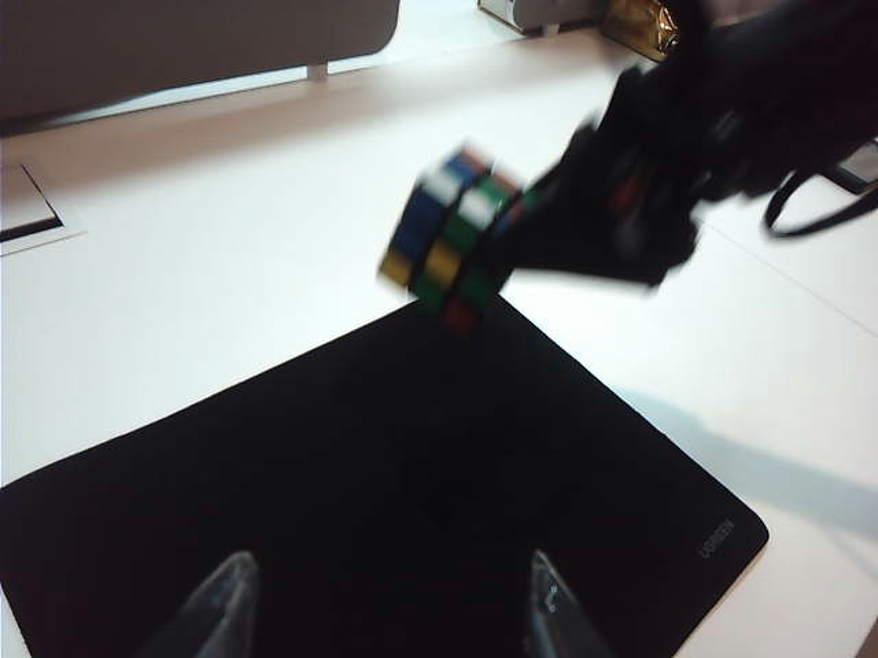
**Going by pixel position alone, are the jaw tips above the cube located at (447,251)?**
No.

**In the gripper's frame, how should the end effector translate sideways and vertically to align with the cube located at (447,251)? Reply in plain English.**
To line the gripper up with the cube located at (447,251) in its own frame, it should move 6 mm right and 27 mm down.

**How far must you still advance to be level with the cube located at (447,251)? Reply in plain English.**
Projected onto the approach axis, the distance from the fingertips to the cube located at (447,251) comes to 202 mm.

